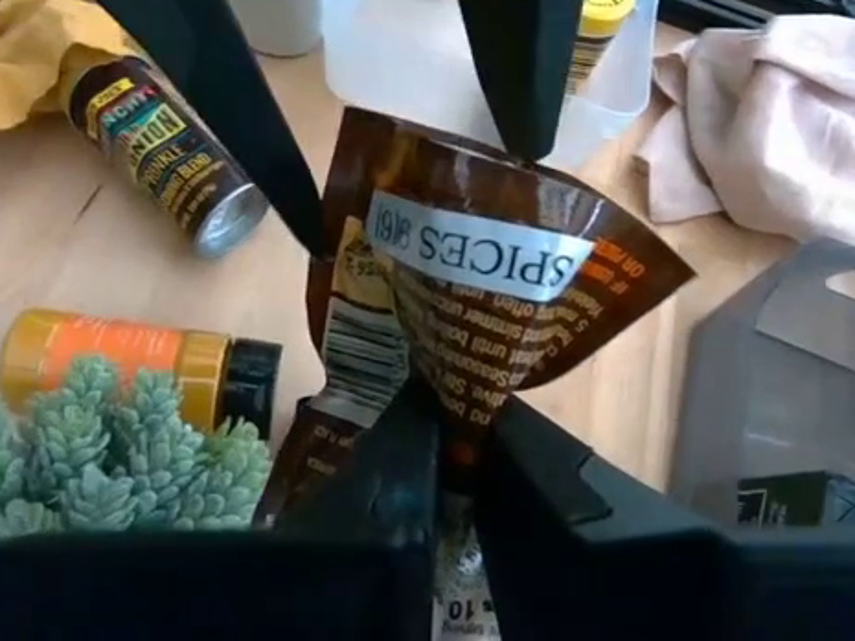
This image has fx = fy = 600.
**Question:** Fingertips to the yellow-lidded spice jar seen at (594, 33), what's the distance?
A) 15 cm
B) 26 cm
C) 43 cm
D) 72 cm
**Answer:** B) 26 cm

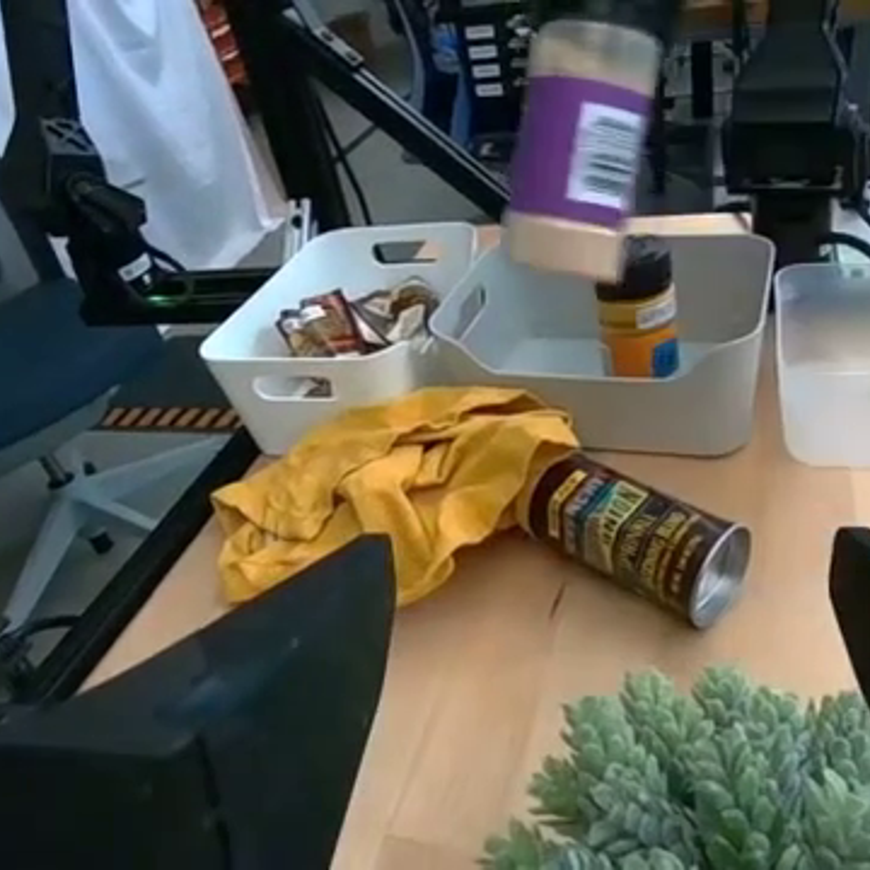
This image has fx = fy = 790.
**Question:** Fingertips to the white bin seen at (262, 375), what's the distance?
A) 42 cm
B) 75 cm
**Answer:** A) 42 cm

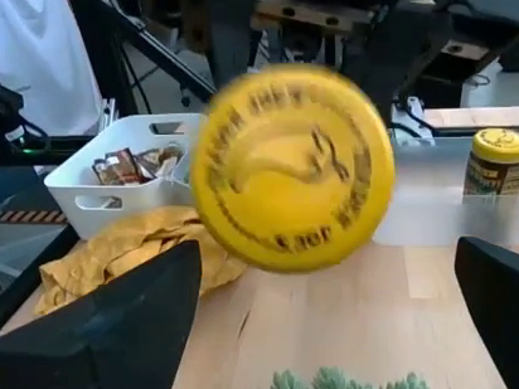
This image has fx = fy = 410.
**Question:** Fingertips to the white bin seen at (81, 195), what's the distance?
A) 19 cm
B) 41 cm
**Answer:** B) 41 cm

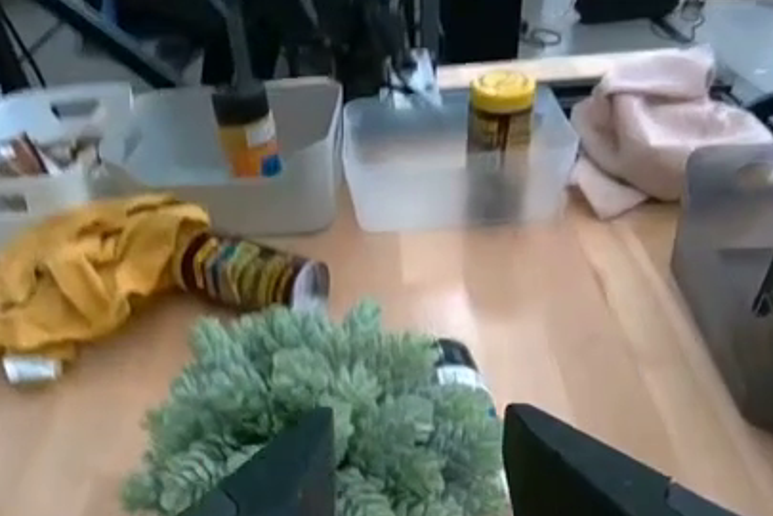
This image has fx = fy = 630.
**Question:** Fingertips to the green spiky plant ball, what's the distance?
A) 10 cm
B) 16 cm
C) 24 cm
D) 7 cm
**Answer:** A) 10 cm

